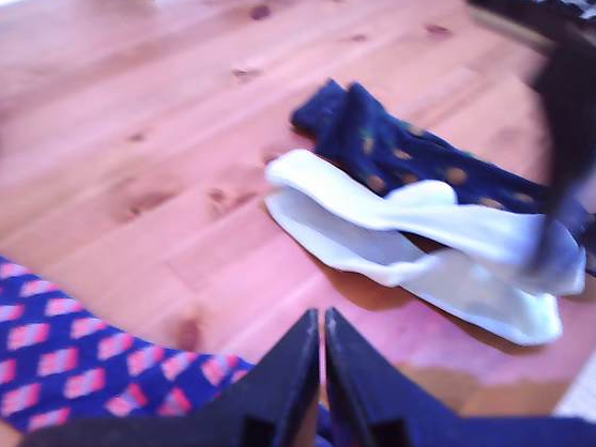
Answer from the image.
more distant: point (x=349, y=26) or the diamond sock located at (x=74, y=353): point (x=349, y=26)
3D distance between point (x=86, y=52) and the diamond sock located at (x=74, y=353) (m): 0.386
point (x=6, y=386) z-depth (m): 0.302
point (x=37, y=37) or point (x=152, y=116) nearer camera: point (x=152, y=116)
